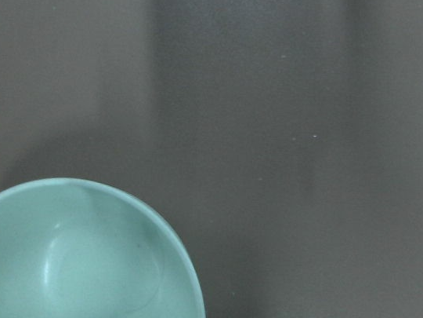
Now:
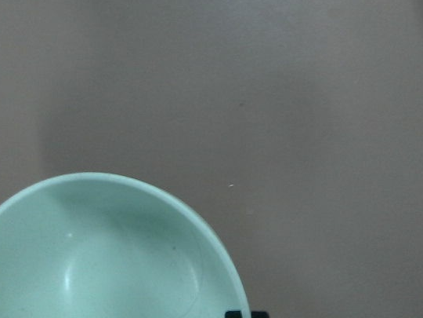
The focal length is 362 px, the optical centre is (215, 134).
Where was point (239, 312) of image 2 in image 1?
moved
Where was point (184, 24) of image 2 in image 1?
out of view
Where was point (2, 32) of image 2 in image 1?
out of view
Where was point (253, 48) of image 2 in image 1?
out of view
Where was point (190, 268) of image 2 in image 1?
moved
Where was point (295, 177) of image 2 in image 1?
out of view
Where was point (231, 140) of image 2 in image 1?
out of view
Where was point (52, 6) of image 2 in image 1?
out of view
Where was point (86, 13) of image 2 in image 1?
out of view
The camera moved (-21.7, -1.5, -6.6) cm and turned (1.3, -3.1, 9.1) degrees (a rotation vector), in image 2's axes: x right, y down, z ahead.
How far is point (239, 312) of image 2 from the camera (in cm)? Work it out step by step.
Same point in image 1: it moved, so can't triangulate
Estimated depth ~ 16.7 cm
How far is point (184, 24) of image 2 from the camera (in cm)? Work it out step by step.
Same point in image 1: out of view, so can't triangulate
Estimated depth ~ 31.9 cm
